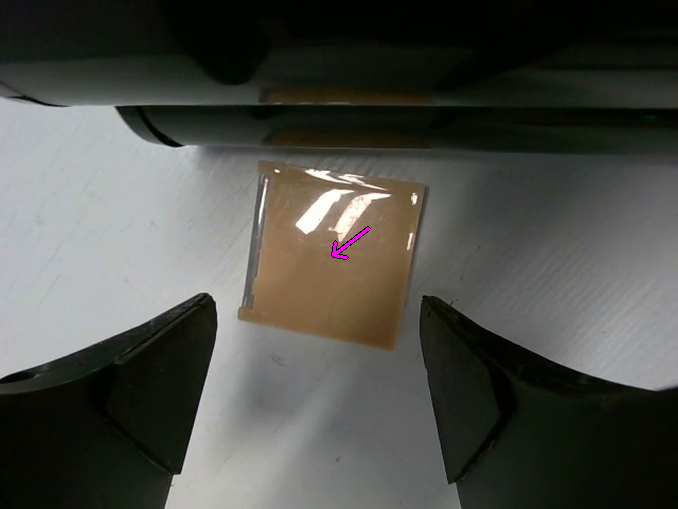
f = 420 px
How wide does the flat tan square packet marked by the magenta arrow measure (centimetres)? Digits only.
6.9
